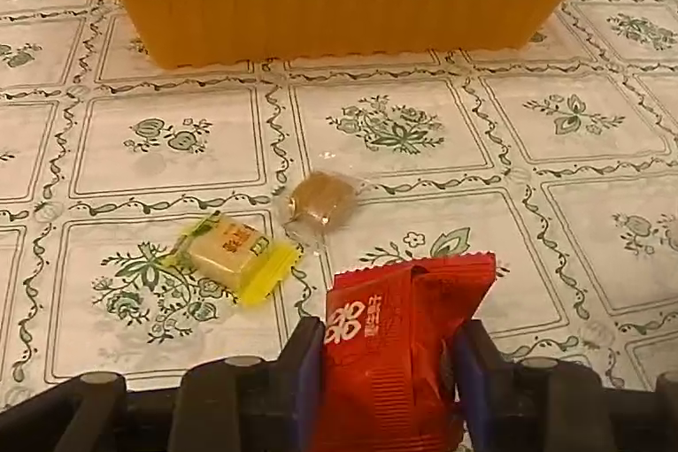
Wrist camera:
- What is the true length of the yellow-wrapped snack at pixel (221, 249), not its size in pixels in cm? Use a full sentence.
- The maximum extent of the yellow-wrapped snack at pixel (221, 249) is roughly 3.8 cm.
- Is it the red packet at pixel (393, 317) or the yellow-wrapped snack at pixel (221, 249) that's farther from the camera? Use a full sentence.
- Of the pair the red packet at pixel (393, 317) and the yellow-wrapped snack at pixel (221, 249), the one farther out is the yellow-wrapped snack.
